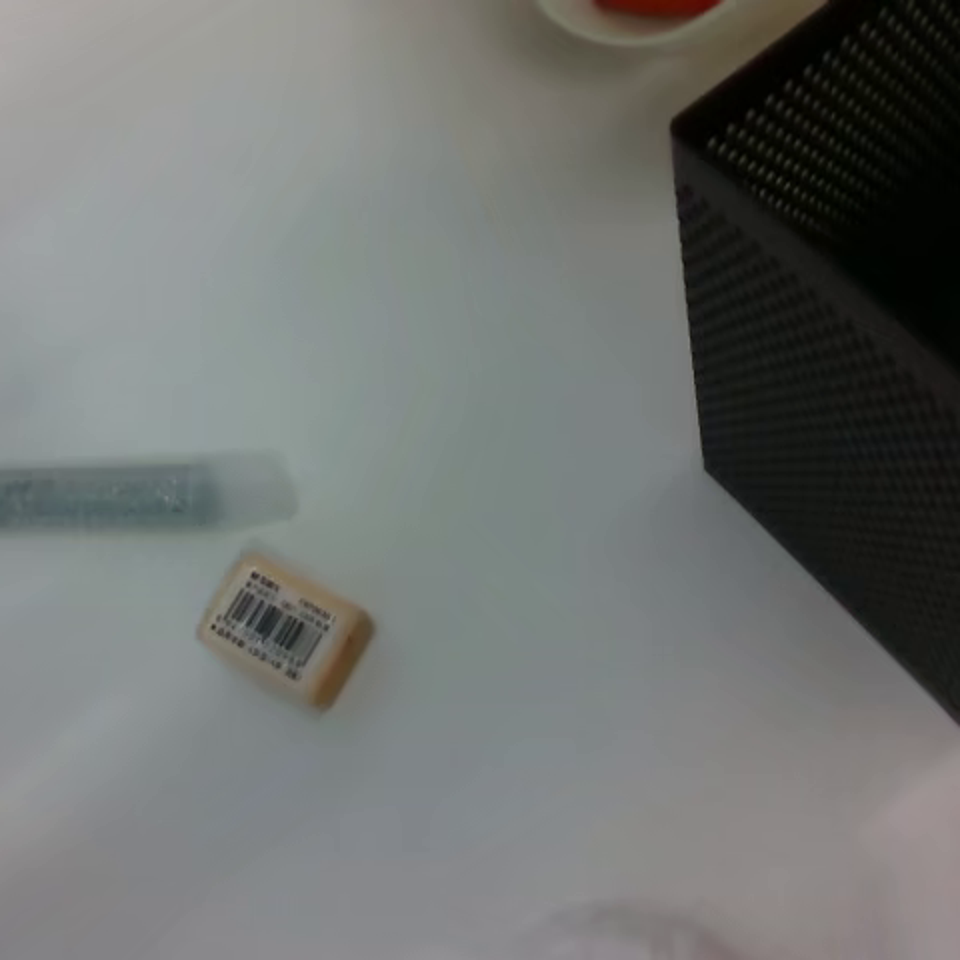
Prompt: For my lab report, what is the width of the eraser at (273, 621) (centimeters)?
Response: 2.3 centimeters

